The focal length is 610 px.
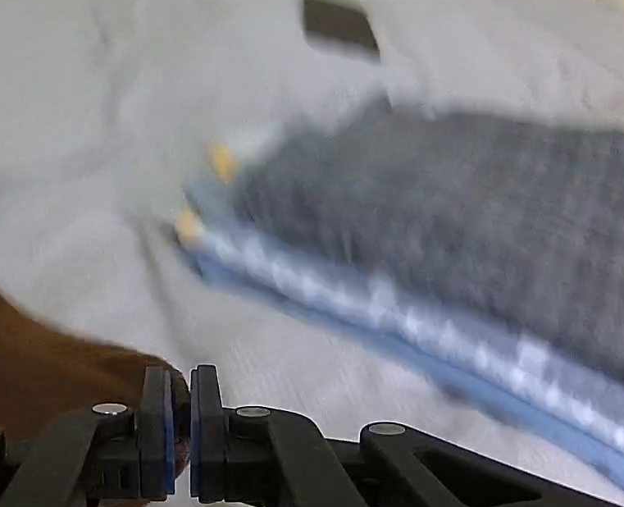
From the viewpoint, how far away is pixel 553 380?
0.233 m

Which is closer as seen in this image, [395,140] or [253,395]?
[253,395]

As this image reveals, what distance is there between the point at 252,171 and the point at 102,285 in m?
0.101

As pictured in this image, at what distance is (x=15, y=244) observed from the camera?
1.111 feet

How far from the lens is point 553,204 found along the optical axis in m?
0.295

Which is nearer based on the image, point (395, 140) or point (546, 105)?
point (395, 140)

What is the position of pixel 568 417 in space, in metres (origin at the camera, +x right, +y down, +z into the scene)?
(0.108, 0.066, 0.228)

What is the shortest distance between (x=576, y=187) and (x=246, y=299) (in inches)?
7.39

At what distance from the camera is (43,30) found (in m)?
0.811

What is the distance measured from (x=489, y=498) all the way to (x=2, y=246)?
33.8cm

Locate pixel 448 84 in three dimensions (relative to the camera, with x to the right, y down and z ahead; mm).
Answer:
(133, -158, 551)

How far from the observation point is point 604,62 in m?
0.665

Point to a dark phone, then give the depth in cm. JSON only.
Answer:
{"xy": [342, 20], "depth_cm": 61.5}

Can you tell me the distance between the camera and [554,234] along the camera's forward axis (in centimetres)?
27.8

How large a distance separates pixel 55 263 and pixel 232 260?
10.6 cm

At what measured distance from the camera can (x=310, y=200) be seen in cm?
28.2

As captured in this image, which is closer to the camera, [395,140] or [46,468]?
[46,468]

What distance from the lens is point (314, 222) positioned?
0.920ft
